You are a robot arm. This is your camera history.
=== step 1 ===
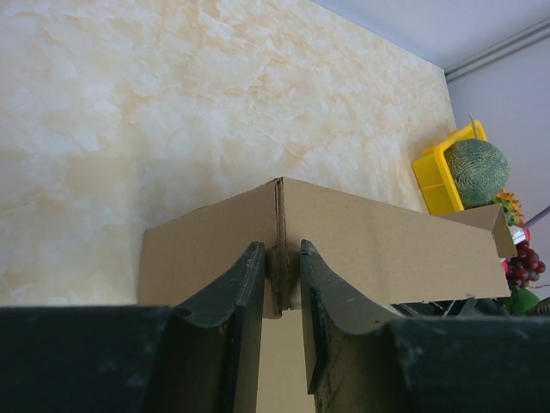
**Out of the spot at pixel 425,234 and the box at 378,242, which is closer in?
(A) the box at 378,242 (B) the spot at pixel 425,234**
A

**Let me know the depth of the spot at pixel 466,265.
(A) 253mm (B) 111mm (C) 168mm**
A

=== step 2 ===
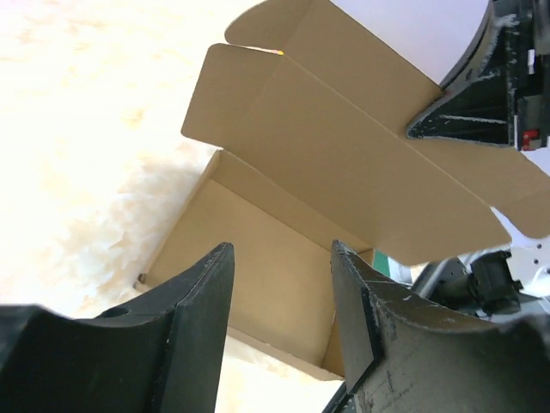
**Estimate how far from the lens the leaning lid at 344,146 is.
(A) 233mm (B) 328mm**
B

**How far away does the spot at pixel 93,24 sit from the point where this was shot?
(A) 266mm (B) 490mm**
B

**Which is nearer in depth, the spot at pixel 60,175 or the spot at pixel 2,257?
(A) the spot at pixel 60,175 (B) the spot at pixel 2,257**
B

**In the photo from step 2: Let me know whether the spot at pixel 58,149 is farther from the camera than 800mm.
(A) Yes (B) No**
B

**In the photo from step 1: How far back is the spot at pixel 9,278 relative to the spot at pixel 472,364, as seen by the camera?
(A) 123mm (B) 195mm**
B

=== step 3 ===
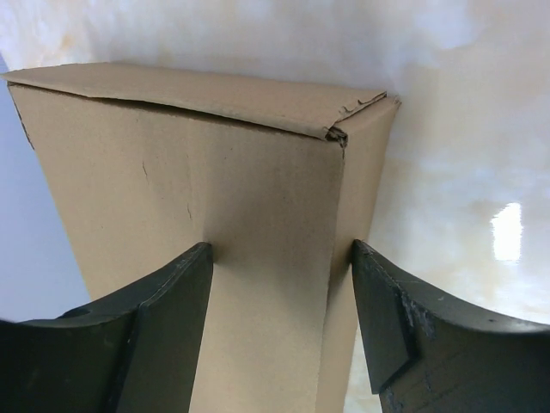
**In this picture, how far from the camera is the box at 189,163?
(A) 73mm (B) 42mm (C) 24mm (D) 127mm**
D

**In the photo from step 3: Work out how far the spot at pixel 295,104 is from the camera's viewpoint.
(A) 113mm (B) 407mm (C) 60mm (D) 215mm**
A

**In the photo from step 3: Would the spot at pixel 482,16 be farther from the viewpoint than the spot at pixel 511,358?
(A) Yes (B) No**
A

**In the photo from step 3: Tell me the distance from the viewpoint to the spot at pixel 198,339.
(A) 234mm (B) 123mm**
B

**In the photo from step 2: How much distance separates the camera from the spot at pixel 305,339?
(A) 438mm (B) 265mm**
A

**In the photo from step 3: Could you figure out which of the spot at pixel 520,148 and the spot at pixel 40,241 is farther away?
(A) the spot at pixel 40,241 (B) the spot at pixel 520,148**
A

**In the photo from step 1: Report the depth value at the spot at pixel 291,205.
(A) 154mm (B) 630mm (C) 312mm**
A

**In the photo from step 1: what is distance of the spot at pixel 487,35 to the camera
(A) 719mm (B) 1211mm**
A

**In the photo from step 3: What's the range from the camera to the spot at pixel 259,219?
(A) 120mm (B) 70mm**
A

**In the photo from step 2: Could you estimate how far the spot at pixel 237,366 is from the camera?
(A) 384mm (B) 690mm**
A

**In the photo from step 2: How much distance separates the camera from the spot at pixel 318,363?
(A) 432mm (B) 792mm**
A

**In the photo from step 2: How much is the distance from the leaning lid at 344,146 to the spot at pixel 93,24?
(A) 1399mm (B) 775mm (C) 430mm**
C

